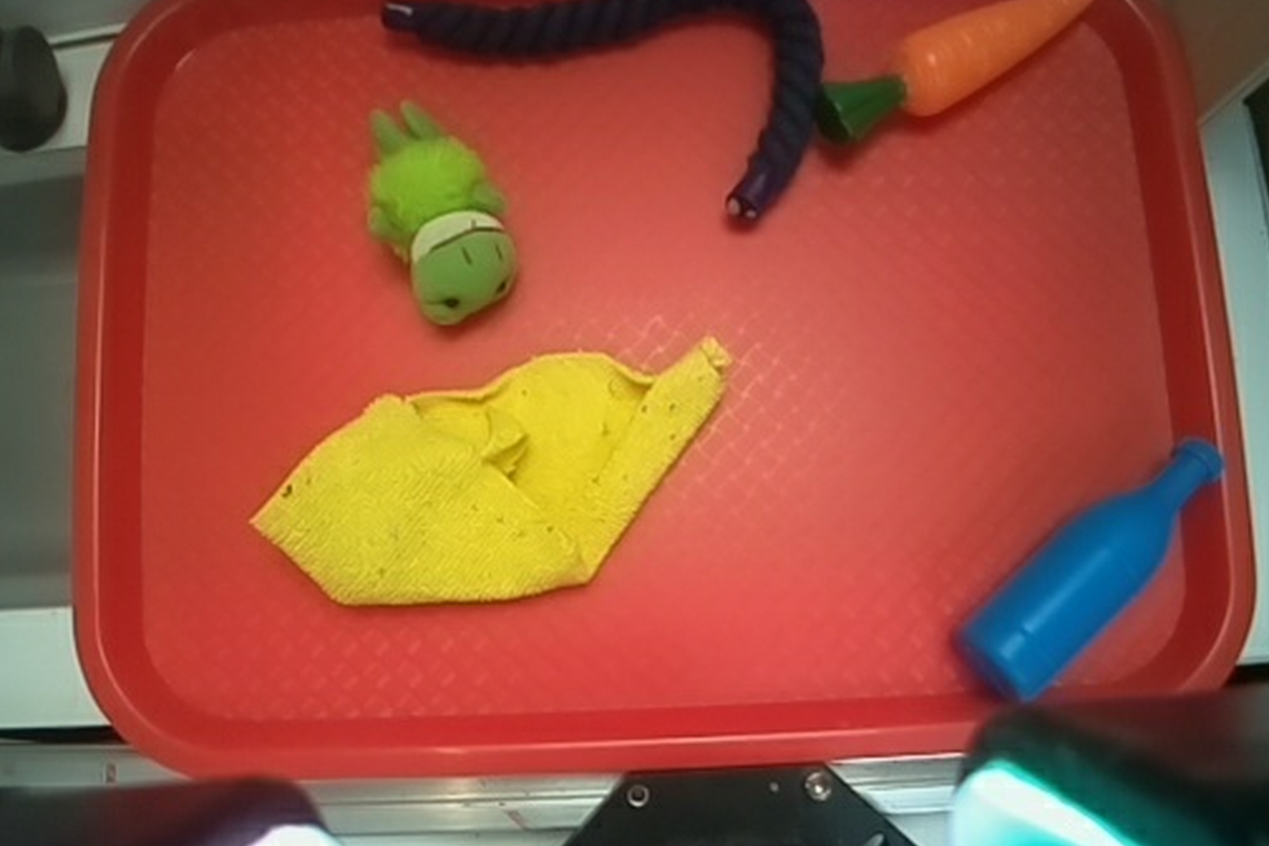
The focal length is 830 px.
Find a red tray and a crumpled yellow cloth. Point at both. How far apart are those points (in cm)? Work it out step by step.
Red tray: pixel (650, 678), depth: about 30.4 cm
Crumpled yellow cloth: pixel (487, 487), depth: about 29.6 cm
Gap across the image: about 9.0 cm
Depth gap = 30.4 - 29.6 = 0.8 cm
Distance = sqrt(gap across the image^2 + depth gap^2) = sqrt(9.0^2 + 0.8^2) = 9.0 cm
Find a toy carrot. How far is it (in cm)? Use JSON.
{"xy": [978, 46], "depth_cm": 30.6}
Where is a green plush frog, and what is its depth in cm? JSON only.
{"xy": [441, 227], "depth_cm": 28.6}
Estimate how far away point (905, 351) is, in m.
0.316
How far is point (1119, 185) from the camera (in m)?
0.322
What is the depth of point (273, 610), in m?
0.304
